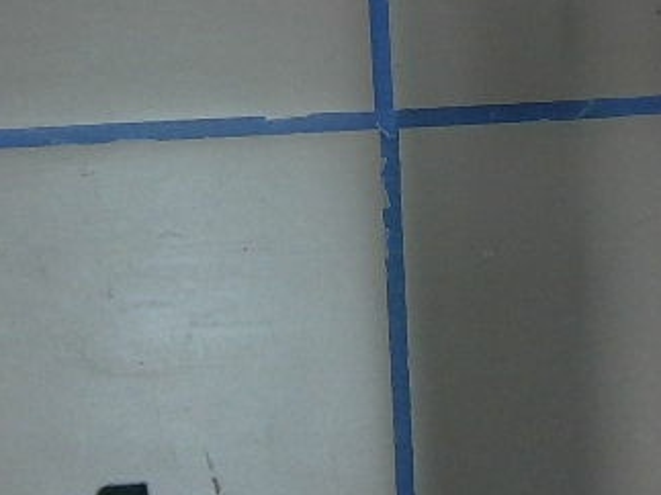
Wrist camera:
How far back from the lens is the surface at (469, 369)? 51.4 cm
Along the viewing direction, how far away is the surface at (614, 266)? 50.0 cm
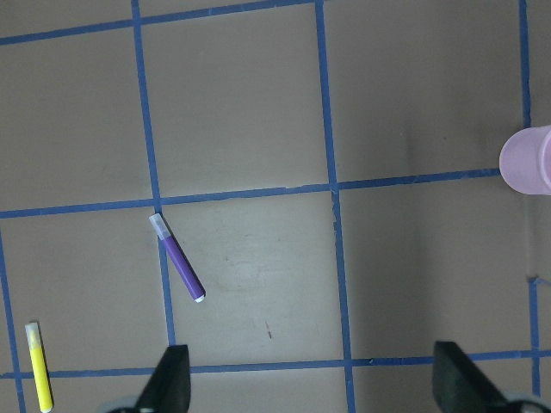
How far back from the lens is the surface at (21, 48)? 53.7 cm
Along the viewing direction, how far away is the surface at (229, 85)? 51.6 cm
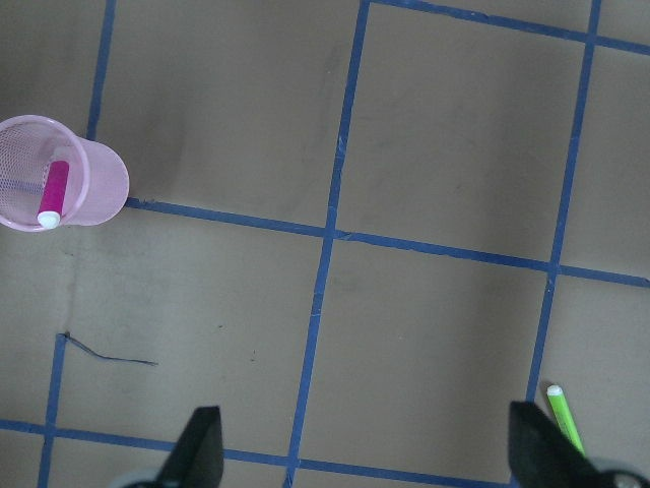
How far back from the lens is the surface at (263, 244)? 47.2 cm
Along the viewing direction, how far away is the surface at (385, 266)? 48.1 cm
